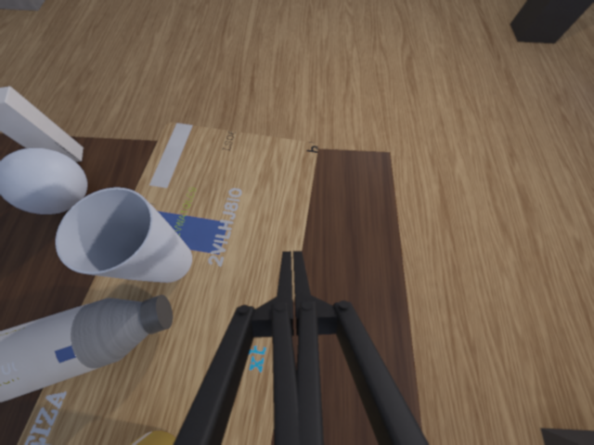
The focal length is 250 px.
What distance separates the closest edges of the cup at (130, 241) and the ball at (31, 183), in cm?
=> about 9.0 centimeters
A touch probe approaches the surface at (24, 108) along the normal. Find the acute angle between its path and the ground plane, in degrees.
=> about 0 degrees
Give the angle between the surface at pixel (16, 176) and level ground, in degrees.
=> about 25 degrees
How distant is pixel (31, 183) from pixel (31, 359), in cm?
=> about 15.3 centimeters
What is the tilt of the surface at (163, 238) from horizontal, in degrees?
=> about 85 degrees
